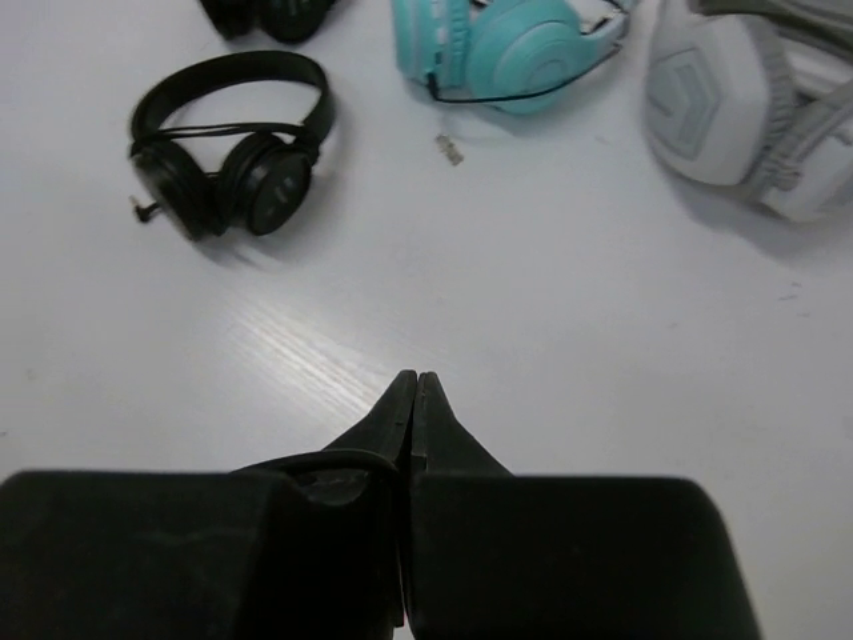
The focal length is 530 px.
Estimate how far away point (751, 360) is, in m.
0.332
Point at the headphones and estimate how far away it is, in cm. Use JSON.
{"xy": [259, 190], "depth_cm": 32.9}
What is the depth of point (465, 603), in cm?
2.9
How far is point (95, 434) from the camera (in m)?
0.340
